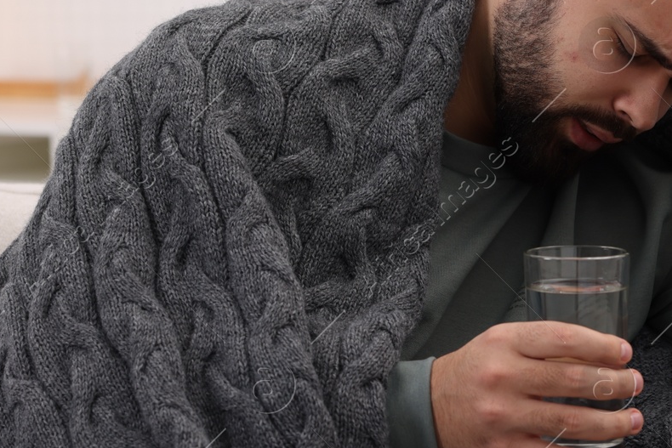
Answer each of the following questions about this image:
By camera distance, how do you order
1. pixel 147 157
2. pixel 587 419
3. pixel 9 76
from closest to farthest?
pixel 587 419 → pixel 147 157 → pixel 9 76

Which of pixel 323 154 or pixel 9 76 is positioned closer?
pixel 323 154

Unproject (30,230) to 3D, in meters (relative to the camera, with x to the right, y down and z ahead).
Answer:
(-0.29, 0.01, 1.10)

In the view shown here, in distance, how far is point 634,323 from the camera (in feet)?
3.87

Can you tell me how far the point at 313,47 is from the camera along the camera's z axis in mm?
1163

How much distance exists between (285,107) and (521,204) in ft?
1.00

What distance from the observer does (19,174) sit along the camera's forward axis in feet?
10.1

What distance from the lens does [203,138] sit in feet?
3.54

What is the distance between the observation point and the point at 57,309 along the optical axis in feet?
3.35

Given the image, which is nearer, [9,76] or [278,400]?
[278,400]

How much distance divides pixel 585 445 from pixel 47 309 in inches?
18.9

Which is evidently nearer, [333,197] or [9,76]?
[333,197]

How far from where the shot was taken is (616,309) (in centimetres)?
94

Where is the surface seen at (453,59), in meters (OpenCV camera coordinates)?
(0.12, -0.17, 1.16)

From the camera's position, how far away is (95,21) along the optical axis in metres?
3.17

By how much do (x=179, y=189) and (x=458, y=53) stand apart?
0.32 metres

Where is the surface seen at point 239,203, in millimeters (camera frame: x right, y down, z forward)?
(-86, -18, 1043)

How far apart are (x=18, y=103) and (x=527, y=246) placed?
91.6 inches

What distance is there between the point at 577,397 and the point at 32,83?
266 cm

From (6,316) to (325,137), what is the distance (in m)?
0.34

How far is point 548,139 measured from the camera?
3.92 ft

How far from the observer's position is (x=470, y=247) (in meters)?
1.21

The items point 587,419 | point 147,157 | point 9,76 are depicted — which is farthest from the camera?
point 9,76
